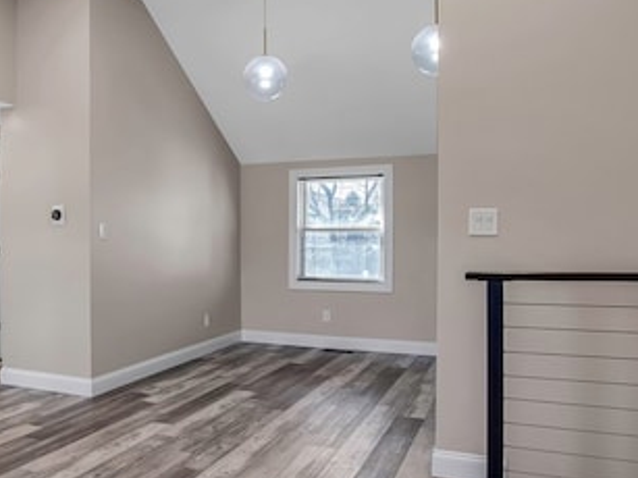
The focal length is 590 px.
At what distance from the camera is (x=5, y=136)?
14.6 feet

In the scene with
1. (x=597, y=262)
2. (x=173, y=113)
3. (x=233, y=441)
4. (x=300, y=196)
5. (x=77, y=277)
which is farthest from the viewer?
(x=300, y=196)

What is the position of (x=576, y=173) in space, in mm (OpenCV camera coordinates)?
(1100, -288, 2888)

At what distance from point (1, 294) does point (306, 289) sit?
3.28m

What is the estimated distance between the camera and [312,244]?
6.79m

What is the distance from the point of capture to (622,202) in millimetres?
2847

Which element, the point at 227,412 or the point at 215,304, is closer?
the point at 227,412

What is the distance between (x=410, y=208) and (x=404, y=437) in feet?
10.2

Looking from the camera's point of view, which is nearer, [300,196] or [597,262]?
[597,262]

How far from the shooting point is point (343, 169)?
657 centimetres

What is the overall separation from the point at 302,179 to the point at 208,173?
1.14m

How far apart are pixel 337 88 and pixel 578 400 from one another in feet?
12.0

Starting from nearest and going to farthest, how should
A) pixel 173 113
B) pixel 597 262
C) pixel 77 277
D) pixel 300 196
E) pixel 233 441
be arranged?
pixel 597 262 < pixel 233 441 < pixel 77 277 < pixel 173 113 < pixel 300 196

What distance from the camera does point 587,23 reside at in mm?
2880

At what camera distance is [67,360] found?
4.26m

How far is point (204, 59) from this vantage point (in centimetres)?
551

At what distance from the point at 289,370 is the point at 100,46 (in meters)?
3.18

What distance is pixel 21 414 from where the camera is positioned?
145 inches

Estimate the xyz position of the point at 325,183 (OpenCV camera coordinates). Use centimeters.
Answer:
(2, -61, 675)

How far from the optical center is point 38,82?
14.2 feet

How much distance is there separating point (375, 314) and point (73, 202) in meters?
3.46

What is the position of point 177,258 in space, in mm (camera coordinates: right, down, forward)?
(-1351, 185, 5444)

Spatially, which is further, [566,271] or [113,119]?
[113,119]
